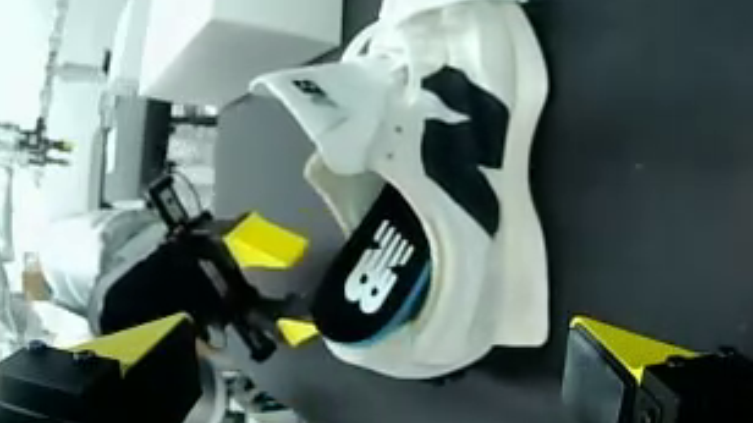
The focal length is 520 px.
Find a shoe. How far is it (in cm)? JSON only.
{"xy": [416, 123], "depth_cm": 27.8}
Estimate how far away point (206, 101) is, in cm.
75.6
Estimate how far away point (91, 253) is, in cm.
36.5
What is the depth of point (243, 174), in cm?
70.7
